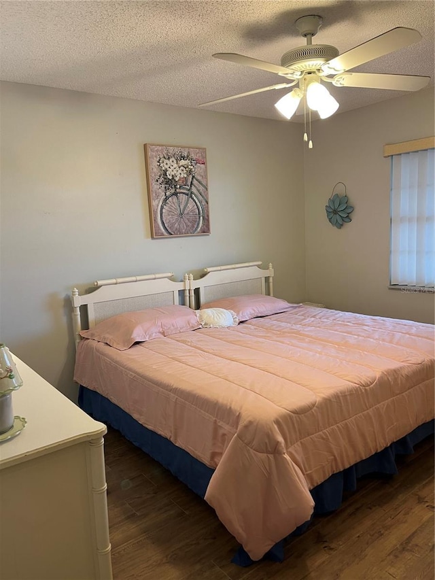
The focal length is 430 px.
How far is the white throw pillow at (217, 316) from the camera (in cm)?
354.9
